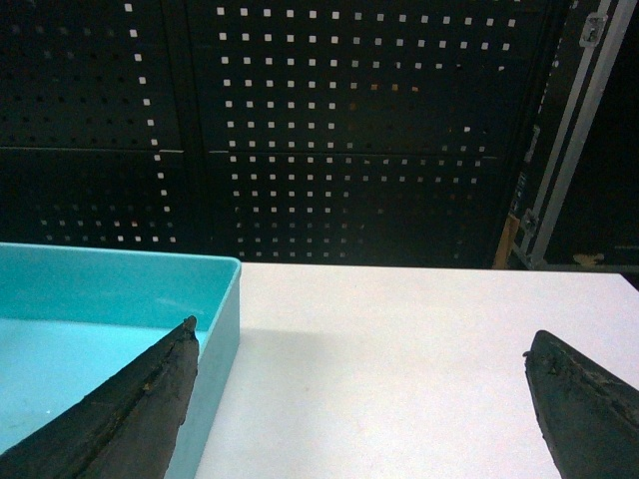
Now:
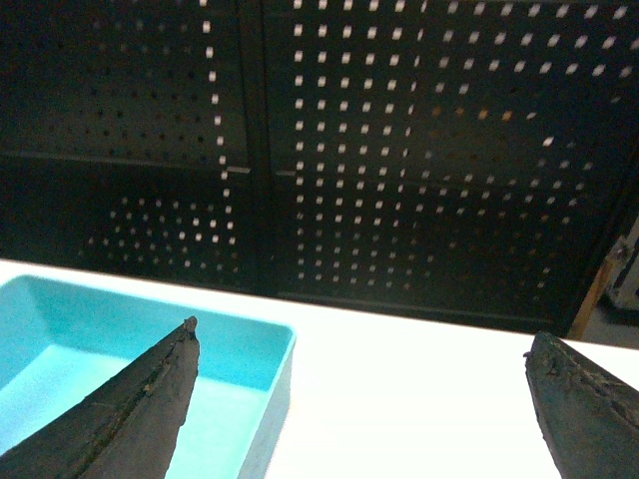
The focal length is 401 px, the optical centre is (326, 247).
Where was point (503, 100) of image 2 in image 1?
[410, 74]
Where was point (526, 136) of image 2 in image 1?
[433, 106]
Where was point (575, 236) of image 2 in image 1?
[482, 194]
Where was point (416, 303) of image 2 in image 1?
hidden
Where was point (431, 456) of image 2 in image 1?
[369, 361]
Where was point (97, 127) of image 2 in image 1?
[15, 112]
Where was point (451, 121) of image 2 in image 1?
[368, 94]
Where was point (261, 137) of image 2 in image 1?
[191, 117]
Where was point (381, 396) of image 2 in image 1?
[323, 322]
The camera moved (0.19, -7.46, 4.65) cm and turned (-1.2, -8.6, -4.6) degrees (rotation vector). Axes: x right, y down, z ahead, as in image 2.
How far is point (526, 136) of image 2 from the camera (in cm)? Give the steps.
Same point in image 1: (433, 106)
Lens distortion: small
Without the rotation = (433, 106) rotated by (1.2, 8.6, 4.6) degrees = (514, 100)
Parallax in y = 100 - 136 = -36 px
Pixels from centre = 100 - 247 = -147 px
Depth = (focal length * move down - pixels from centre * move ahead) / parallax = (401 * (-7.46) - (-147) * 4.65) / (-36) = (-2991.46 - (-683.55)) / (-36) = -2307.91 / (-36) = 64.1 cm
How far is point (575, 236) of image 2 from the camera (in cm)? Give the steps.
Same point in image 1: (482, 194)
Lens distortion: small
Without the rotation = (482, 194) rotated by (1.2, 8.6, 4.6) degrees = (561, 197)
Parallax in y = 197 - 236 = -39 px
Pixels from centre = 197 - 247 = -50 px
Depth = (focal length * move down - pixels from centre * move ahead) / parallax = (401 * (-7.46) - (-50) * 4.65) / (-39) = (-2991.46 - (-232.5)) / (-39) = -2758.96 / (-39) = 70.7 cm
